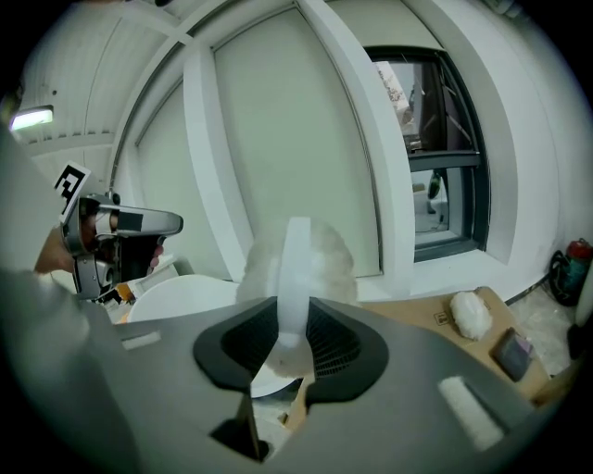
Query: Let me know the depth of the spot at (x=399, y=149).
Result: It's 0.408 meters away.
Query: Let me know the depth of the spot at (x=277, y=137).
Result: It's 0.714 meters away.
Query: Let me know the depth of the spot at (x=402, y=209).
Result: It's 0.475 meters away.
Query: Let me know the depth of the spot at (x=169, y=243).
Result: It's 1.325 meters away.
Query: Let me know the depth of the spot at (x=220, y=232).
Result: It's 0.852 meters away.
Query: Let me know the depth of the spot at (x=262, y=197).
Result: It's 0.859 meters away.
